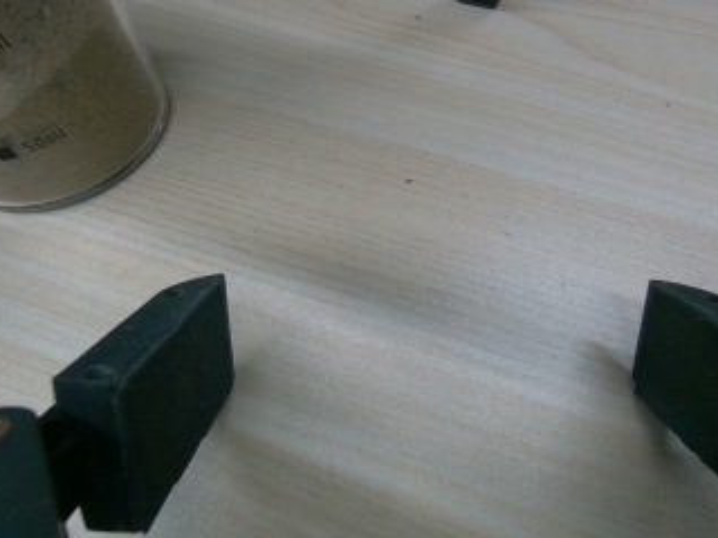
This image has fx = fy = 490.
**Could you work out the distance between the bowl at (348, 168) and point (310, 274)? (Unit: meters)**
bowl not visible

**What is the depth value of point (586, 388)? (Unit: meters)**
0.097

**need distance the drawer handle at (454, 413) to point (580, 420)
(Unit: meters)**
drawer handle not visible

